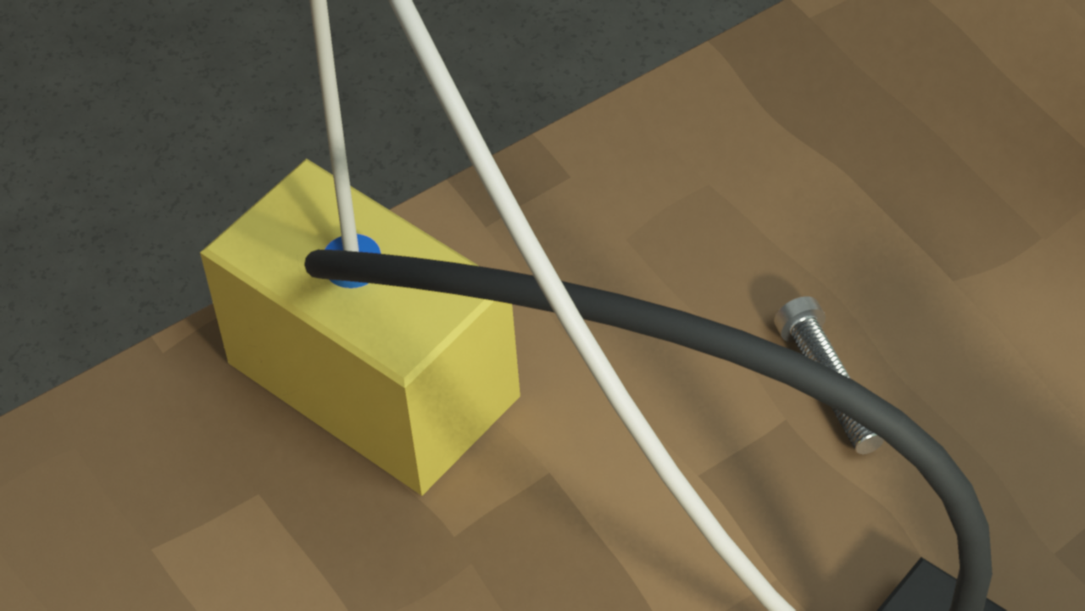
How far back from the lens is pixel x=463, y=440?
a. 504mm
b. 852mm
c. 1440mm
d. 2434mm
b
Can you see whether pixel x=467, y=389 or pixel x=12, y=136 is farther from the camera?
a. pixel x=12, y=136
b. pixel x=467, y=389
a
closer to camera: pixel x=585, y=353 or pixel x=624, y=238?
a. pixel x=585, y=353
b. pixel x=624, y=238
a
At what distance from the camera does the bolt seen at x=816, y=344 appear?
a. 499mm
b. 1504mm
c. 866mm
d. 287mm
c
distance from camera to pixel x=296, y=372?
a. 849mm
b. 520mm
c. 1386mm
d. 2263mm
a
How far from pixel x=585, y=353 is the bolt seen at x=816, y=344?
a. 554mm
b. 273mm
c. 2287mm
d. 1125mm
b
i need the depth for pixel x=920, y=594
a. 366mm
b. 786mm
b
